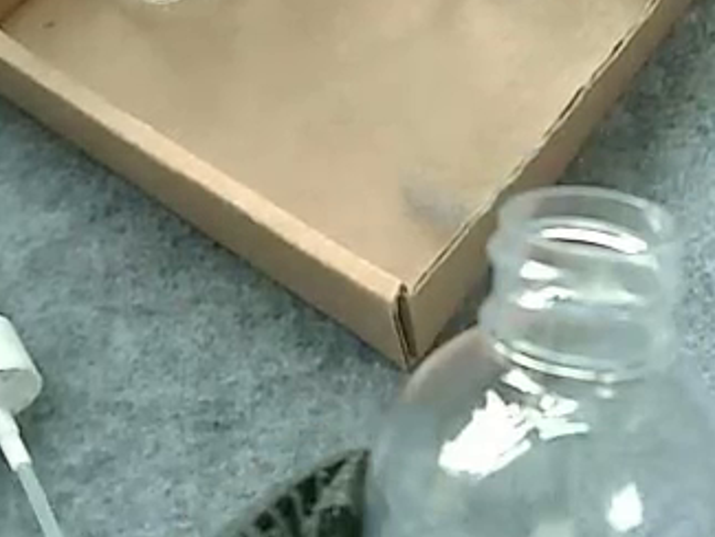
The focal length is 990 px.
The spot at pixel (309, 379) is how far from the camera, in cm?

I'd estimate 23.1 centimetres.

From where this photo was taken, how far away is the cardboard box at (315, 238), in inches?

Maybe 7.8 inches.

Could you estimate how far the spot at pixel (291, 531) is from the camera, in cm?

The camera is 10.8 centimetres from the spot at pixel (291, 531).

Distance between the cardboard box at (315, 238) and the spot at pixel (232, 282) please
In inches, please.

2.0 inches

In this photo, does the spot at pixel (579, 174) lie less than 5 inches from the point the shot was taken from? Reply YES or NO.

NO

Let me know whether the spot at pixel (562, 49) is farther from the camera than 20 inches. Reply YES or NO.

NO

